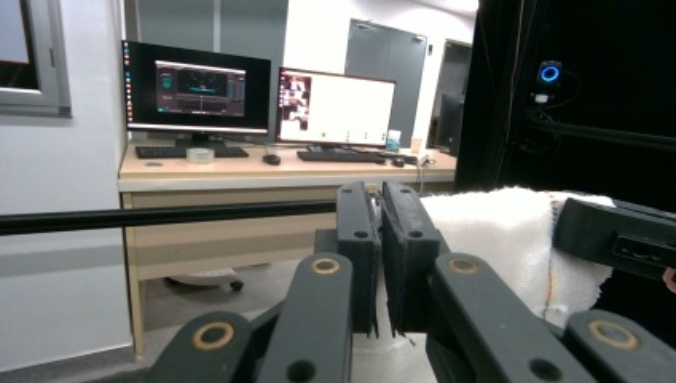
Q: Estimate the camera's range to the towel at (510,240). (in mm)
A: 157mm
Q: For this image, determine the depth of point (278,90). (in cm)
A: 163.6cm
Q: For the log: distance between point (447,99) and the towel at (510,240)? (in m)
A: 2.470m
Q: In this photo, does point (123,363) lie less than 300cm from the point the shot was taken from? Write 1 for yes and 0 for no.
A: 1
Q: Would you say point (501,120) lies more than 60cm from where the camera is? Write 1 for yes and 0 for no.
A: 1
